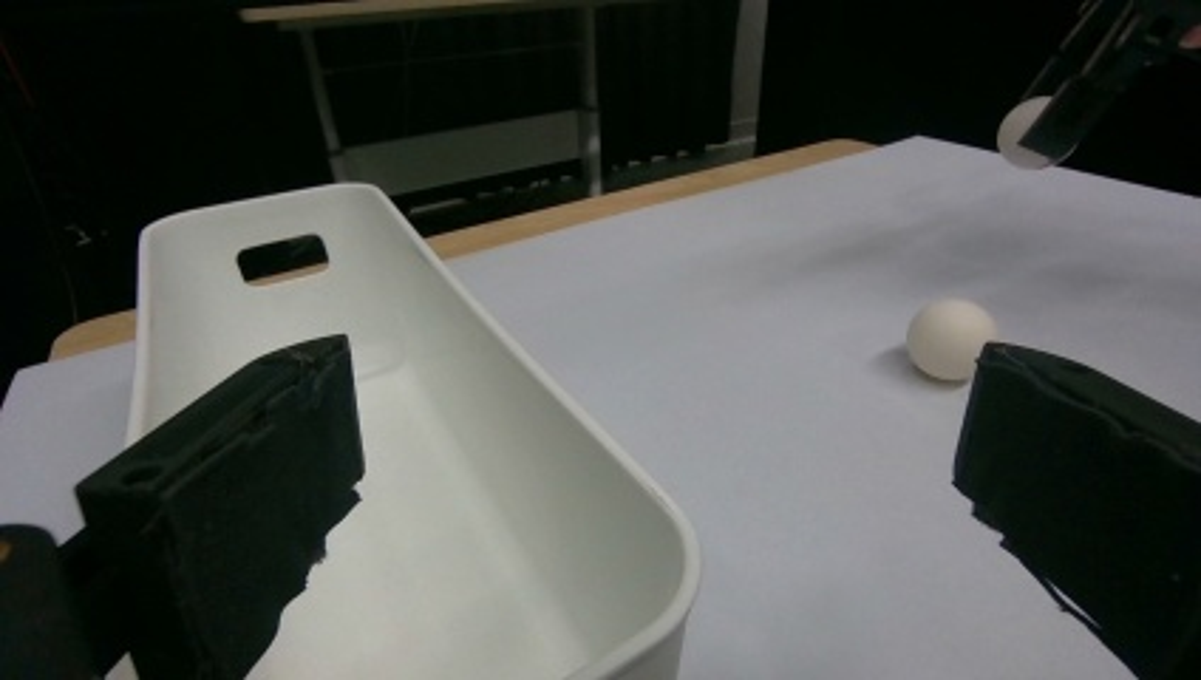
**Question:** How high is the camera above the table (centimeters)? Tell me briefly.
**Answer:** It's 19.1 cm up.

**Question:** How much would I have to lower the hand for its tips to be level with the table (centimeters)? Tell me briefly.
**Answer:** I'd estimate 12.3 cm.

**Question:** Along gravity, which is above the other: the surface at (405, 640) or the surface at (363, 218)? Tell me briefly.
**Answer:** The surface at (363, 218) is higher.

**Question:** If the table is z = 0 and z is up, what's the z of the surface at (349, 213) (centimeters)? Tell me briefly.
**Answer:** It's 8.4 cm up.

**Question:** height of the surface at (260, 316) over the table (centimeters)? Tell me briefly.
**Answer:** It's 4.3 cm up.

